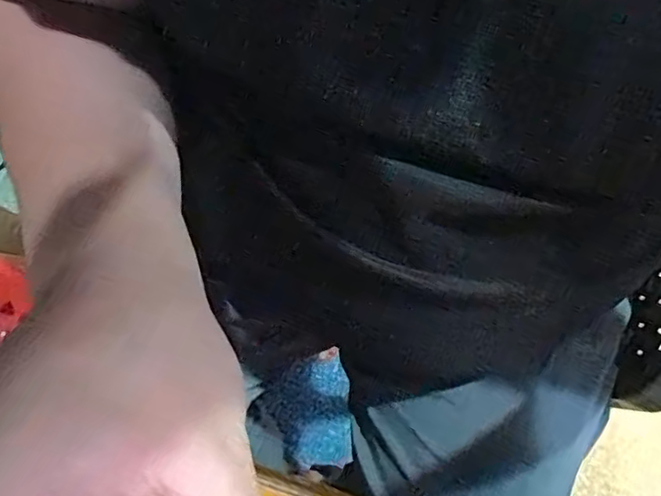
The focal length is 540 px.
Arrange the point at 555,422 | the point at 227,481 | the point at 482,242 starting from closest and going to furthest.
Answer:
the point at 227,481 < the point at 482,242 < the point at 555,422

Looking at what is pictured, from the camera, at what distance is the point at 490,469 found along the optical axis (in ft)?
1.42

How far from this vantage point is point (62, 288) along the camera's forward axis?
180 millimetres

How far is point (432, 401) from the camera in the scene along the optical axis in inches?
17.78

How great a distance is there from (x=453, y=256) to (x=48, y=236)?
18.9 centimetres

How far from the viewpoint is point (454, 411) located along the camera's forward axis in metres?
0.45

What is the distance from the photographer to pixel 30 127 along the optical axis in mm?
280

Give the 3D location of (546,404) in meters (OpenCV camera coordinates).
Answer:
(0.172, 0.124, 0.435)

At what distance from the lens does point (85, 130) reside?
0.913ft

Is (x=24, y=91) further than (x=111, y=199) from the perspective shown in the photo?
Yes

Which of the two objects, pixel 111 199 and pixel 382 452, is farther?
pixel 382 452

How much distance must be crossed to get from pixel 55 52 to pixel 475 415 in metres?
0.39

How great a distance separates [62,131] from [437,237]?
0.21m

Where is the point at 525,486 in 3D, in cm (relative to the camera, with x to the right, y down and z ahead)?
(15.3, 18.6, 43.0)

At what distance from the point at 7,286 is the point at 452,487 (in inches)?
19.89

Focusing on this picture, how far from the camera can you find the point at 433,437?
1.462 ft

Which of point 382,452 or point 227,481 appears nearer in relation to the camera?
point 227,481

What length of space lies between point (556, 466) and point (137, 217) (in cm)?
39.2

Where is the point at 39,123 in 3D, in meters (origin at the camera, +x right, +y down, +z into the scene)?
(-0.155, -0.067, 0.281)

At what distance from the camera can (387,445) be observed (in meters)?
0.45

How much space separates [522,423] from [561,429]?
3.2 centimetres

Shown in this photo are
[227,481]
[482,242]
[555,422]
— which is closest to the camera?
[227,481]

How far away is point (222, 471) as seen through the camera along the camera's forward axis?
150mm
